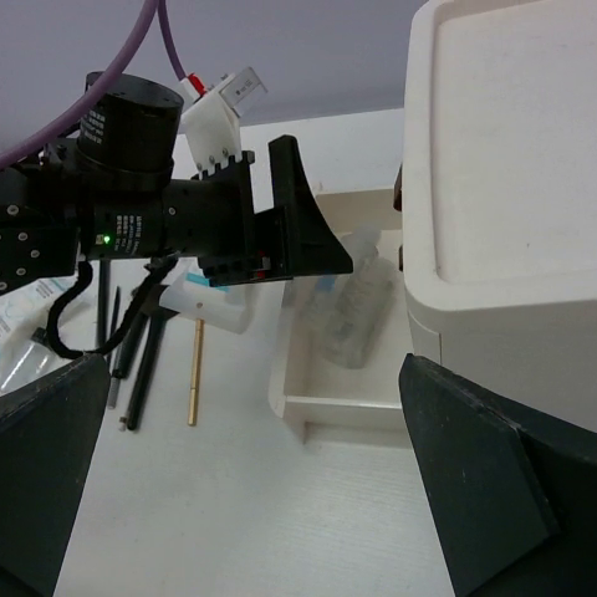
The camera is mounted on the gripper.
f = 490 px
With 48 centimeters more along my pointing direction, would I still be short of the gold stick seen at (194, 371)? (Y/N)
N

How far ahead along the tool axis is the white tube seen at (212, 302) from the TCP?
About 28.2 centimeters

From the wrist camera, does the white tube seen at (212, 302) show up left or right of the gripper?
Left

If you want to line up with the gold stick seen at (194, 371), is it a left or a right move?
Left

